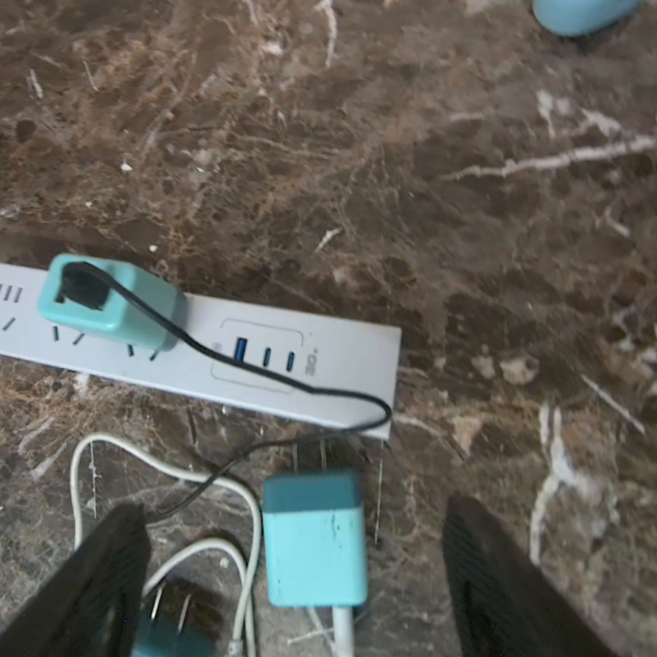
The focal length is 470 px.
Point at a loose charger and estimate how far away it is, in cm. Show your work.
Pixel: (317, 540)
Opposite edges: (267, 578), (368, 572)
Size in pixels = √((368 − 267)² + (578 − 572)²) = 101 px
Physical size ≈ 4.1 cm
Depth = focal length × physical size / size in pixels = 470 × 4.1 / 101 = 19.1 cm
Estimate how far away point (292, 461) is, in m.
0.225
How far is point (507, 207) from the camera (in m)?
0.241
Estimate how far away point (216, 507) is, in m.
0.225
